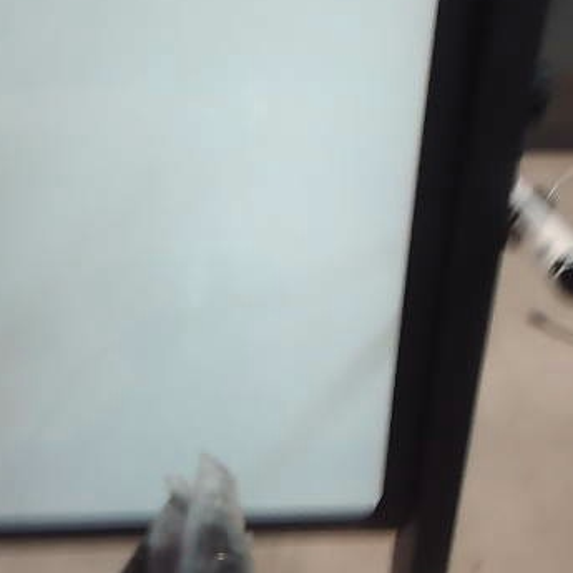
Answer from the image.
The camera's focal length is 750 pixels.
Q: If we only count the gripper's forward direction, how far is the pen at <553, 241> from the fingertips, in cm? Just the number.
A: 16.8
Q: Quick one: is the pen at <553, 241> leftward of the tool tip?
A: No.
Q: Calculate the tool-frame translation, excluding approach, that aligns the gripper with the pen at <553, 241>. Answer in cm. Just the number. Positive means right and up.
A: (11.1, -7.1)
